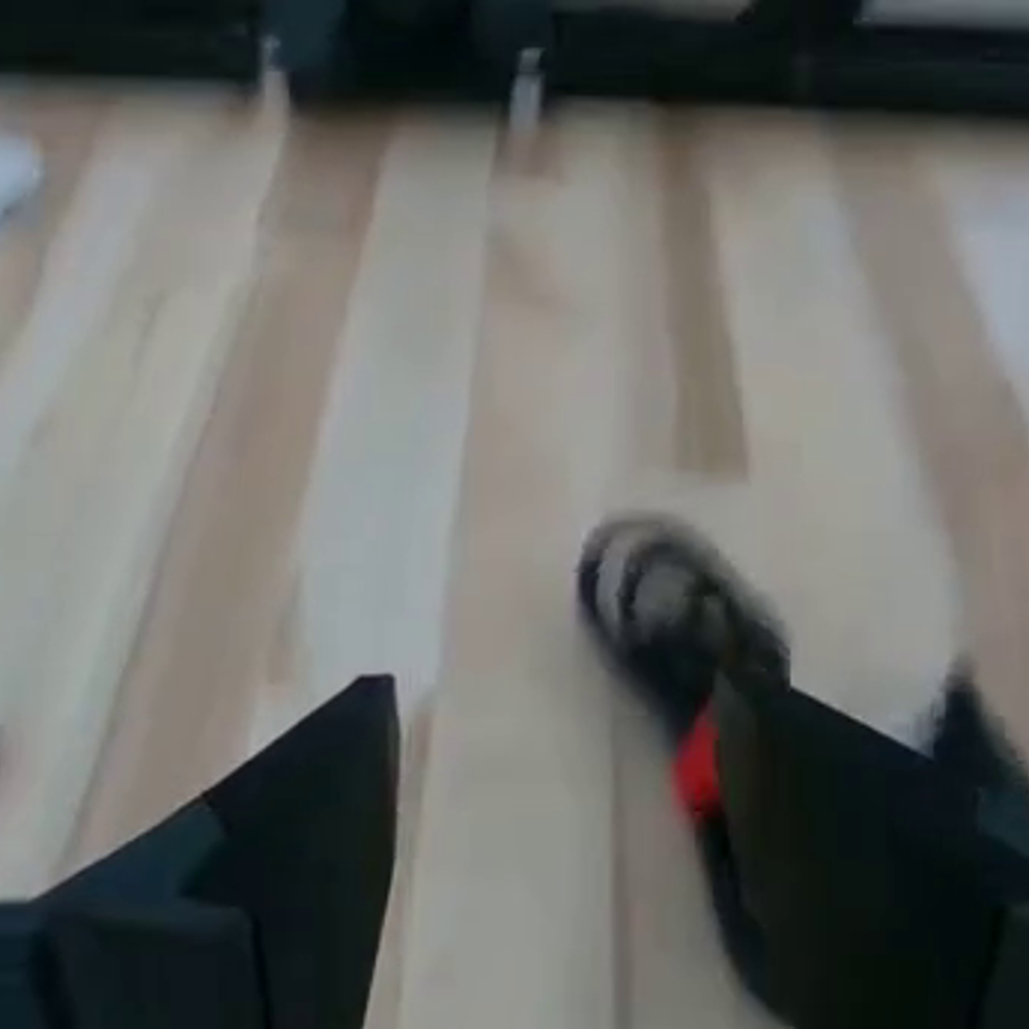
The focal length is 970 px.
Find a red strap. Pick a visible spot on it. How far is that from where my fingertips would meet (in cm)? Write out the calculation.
Where the fingertips would meet: at (555, 715), depth ≈ 11.0 cm
Red strap: at (690, 773), depth ≈ 21.7 cm
Forward = object depth - fingertip depth = 21.7 - 11.0 = 10.7 cm
Right of the fingertips ≈ 4.0 cm
Down from the fingertips ≈ 3.2 cm
Total distance = sqrt(forward^2 + right^2 + down^2) = sqrt(10.7^2 + 4.0^2 + 3.2^2) = 11.9 cm
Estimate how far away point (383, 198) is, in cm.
37.6
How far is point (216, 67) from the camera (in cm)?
42.2
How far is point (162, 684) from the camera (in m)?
0.242
